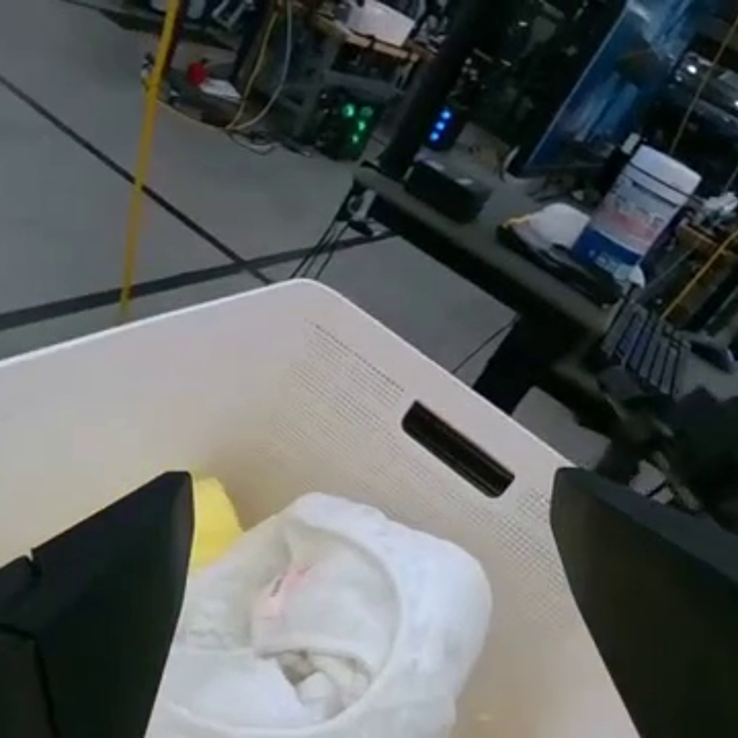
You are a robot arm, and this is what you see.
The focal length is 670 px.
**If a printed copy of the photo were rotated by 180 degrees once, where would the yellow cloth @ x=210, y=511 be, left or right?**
Right

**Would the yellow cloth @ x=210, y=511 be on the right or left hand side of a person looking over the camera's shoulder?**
Left

